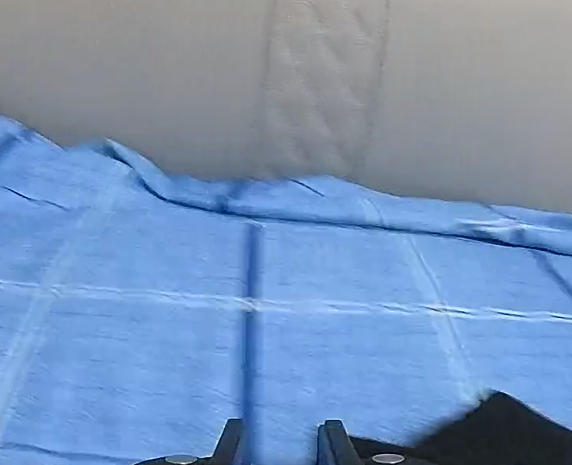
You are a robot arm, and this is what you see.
Depth to the spot at 570,26, please. Reply in plain English.
=> From the lens, the spot at 570,26 is about 0.462 m away.
Estimate how far from the lens the spot at 191,171 is. Reply in plain English.
=> From where the picture was taken, the spot at 191,171 is about 0.460 m away.
Check which of the spot at 77,291 and the spot at 505,290 is farther from the camera. Reply in plain English.
=> Between the spot at 505,290 and the spot at 77,291, the one that lies farther from the camera is the spot at 505,290.
Is the distance from the camera to the spot at 69,64 smaller than the distance from the camera to the spot at 427,333? (yes/no)
=> No.
